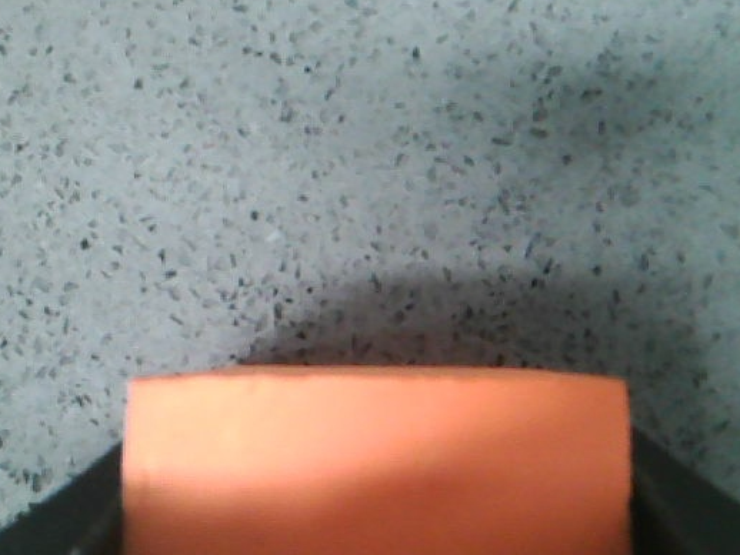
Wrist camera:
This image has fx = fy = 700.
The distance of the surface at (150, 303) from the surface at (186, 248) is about 1.3 centimetres.
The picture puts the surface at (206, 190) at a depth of 15.2 centimetres.
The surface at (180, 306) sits 14.9 centimetres from the camera.
